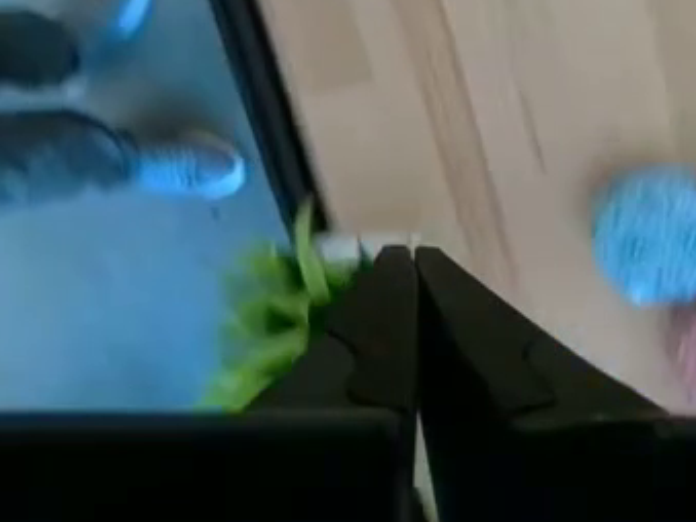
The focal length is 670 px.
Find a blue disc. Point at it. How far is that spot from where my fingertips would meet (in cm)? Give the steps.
Where the fingertips would meet: pixel (420, 277), depth: about 10.9 cm
Blue disc: pixel (666, 225), depth: about 30.1 cm
Forward = object depth - fingertip depth = 30.1 - 10.9 = 19.2 cm
Right of the fingertips: about 13.0 cm
Down from the fingertips: about 0.9 cm
Straight-line distance = sqrt(forward^2 + right^2 + down^2) = sqrt(19.2^2 + 13.0^2 + 0.9^2) = 23.2 cm
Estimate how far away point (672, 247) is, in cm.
30.2
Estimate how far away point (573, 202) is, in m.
0.35
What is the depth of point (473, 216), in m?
0.36
